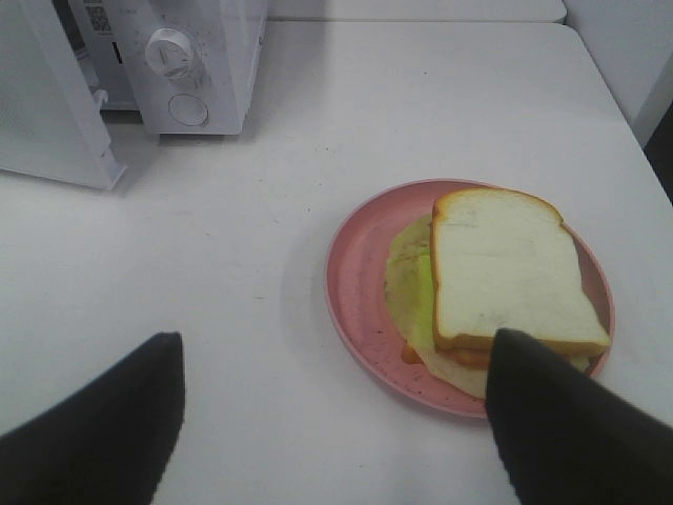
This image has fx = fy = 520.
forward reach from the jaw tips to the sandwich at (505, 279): 23 cm
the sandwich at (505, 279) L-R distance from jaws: right by 12 cm
